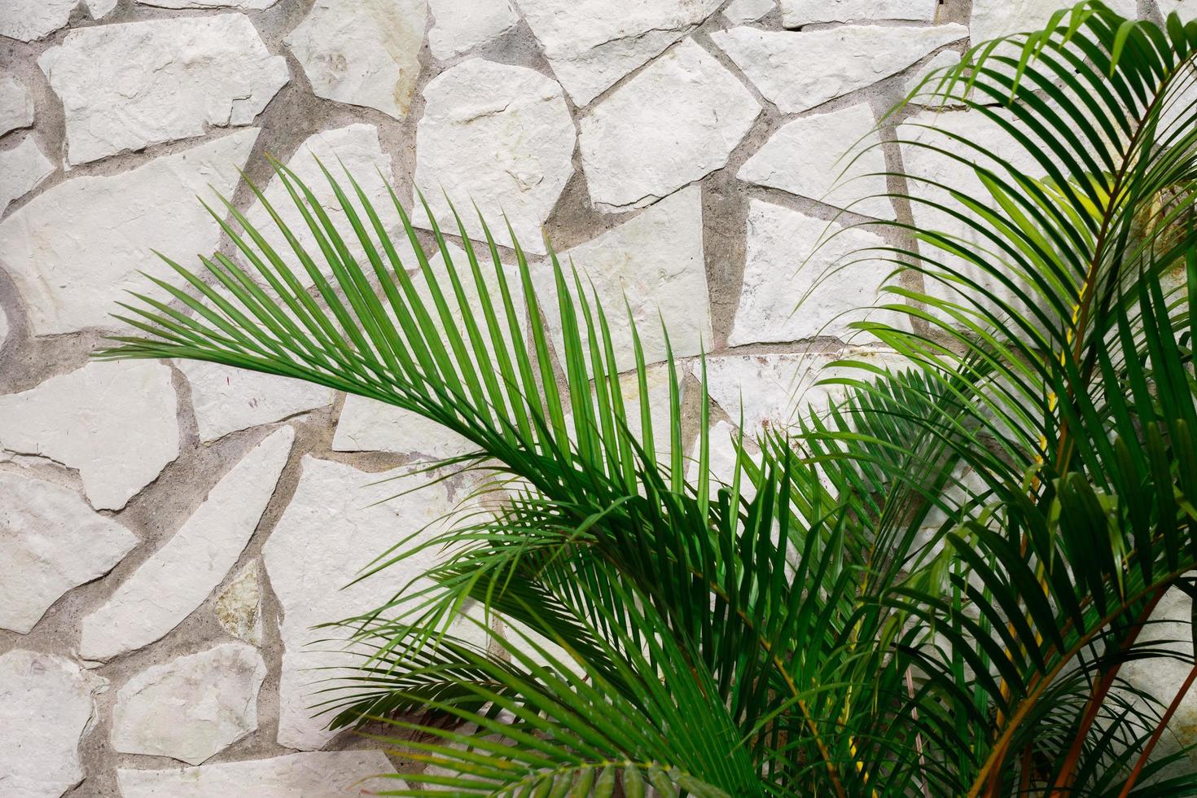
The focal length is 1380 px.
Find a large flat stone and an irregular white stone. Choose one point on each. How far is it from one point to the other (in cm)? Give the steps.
Large flat stone: pixel (828, 58), depth: about 197.7 cm
Irregular white stone: pixel (327, 573), depth: about 195.3 cm
Offset across the image: about 102.5 cm
Depth offset = 197.7 - 195.3 = 2.4 cm
Distance = sqrt(offset across the image^2 + depth offset^2) = sqrt(102.5^2 + 2.4^2) = 102.5 cm
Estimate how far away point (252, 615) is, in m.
1.961
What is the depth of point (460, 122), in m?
2.009
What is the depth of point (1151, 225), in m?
1.855
